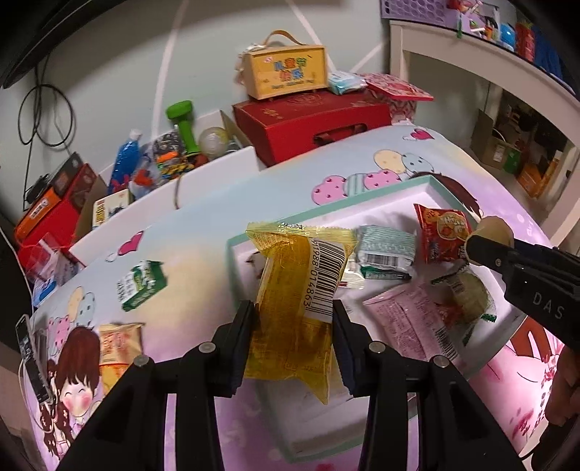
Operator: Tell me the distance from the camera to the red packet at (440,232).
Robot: around 19.4 centimeters
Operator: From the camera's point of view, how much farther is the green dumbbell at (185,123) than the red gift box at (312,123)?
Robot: around 6.6 centimeters
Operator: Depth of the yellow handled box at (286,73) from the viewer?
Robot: around 42.2 centimeters
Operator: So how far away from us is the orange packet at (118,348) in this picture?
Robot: around 17.0 centimeters
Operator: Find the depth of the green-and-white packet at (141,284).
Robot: around 22.3 centimeters
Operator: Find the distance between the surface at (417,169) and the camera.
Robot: around 30.4 centimeters
